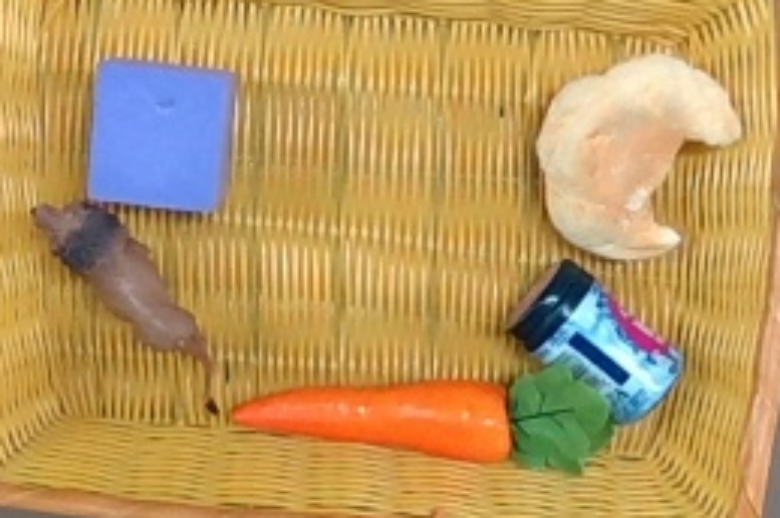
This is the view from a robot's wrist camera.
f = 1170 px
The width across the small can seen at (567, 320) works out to 1.5 in.
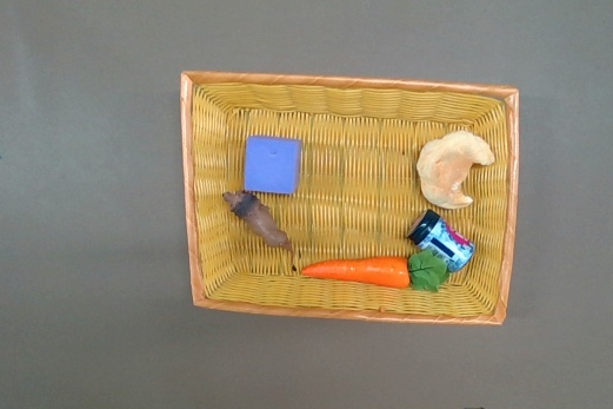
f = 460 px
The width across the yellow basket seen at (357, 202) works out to 15.5 in.
